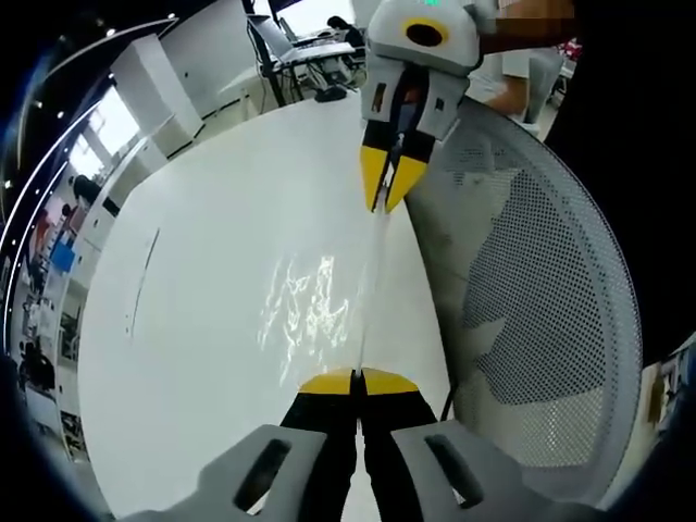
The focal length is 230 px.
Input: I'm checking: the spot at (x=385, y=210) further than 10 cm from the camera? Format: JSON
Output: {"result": true}
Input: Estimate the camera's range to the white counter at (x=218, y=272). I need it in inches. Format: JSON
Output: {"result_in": 12.8}
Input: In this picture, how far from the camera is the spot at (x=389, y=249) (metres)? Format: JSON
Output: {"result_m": 0.288}
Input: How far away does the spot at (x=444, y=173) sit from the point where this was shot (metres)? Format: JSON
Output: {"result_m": 0.260}
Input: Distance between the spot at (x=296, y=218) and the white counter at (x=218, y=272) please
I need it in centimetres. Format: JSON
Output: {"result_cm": 15.6}
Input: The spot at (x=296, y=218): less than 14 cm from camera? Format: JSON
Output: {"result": false}
